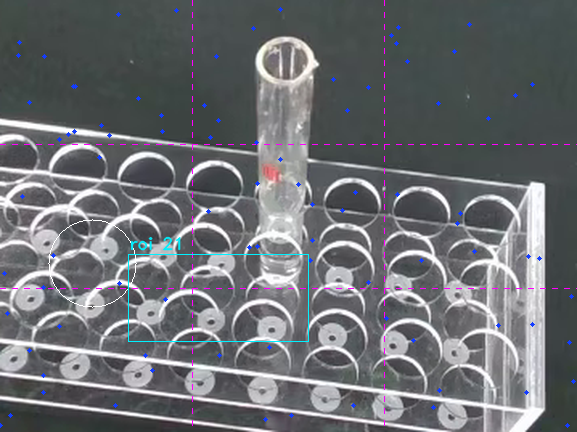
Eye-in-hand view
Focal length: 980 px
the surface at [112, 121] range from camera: 43cm
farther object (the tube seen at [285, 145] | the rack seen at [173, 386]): the rack
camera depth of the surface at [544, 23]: 47cm
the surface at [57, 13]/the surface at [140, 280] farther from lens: the surface at [57, 13]
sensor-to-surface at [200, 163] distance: 42cm
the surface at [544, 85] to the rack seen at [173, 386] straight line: 22cm
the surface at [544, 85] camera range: 45cm
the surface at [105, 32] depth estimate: 45cm
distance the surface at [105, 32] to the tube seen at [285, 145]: 19cm
